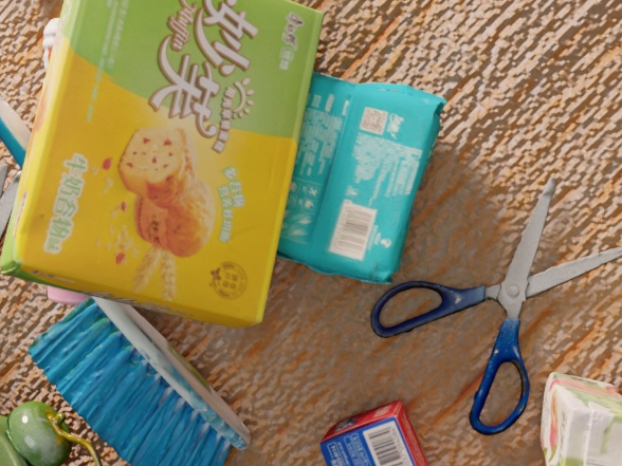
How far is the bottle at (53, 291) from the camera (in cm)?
68.3
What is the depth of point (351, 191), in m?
0.61
